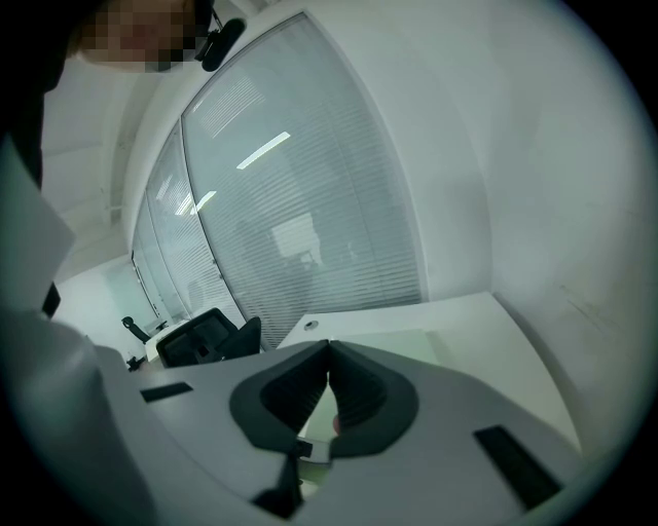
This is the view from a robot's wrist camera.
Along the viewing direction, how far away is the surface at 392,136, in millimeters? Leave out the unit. 407
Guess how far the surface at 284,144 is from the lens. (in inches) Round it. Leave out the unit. 21
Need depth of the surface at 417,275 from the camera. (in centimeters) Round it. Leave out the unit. 54
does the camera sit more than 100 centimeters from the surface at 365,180 nope
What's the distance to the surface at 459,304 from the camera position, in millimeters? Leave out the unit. 427
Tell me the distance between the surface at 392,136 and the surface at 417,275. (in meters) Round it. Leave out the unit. 0.50
